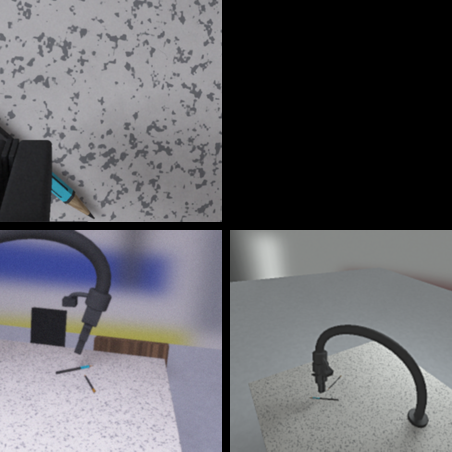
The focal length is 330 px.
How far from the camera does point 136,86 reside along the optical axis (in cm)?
21.0

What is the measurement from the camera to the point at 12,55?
18.6 cm

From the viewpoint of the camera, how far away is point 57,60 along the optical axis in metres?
0.19

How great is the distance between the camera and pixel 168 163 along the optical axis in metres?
0.22

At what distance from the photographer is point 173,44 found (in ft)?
0.70

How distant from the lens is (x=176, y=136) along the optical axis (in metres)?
0.22

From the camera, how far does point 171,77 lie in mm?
216

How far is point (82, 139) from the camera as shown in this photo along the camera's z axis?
20.2 cm
